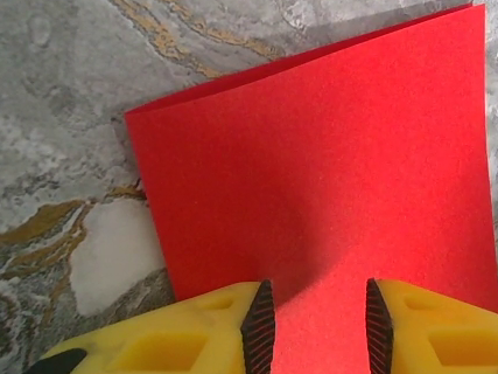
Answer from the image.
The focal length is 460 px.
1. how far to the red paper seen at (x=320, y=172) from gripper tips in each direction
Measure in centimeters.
0.0 centimetres to the right, 2.2 centimetres up, 1.6 centimetres forward
